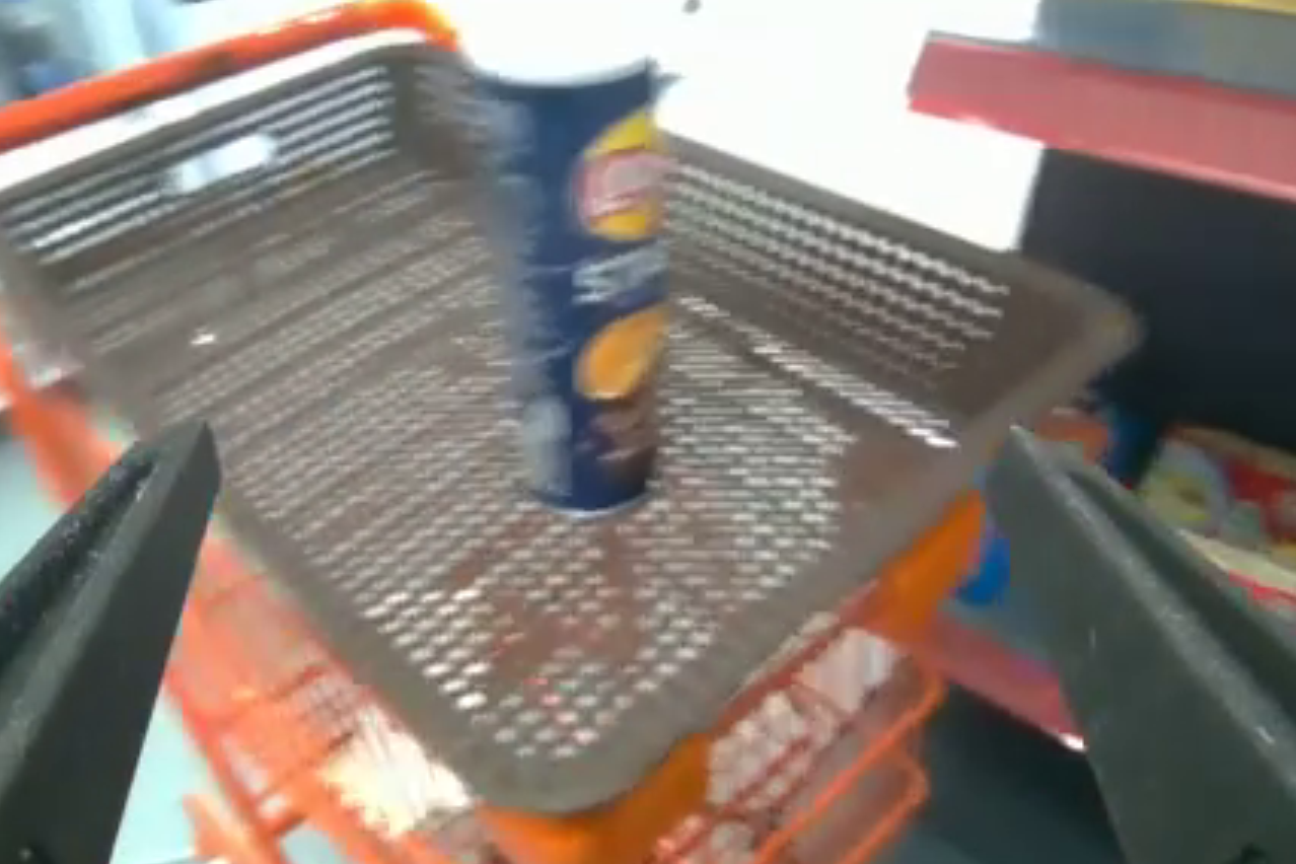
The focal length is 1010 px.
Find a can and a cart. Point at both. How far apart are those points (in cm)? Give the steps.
Can: at (573, 126), depth ≈ 33.0 cm
Cart: at (263, 299), depth ≈ 61.1 cm
Gap across the image ≈ 17.2 cm
Depth gap = 61.1 − 33.0 = 28.1 cm
Total distance = √(gap across the image² + depth gap²) = √(17.2² + 28.1²) = 32.9 cm
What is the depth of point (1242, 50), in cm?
49.3
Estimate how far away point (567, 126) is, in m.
0.330
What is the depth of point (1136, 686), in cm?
9.7
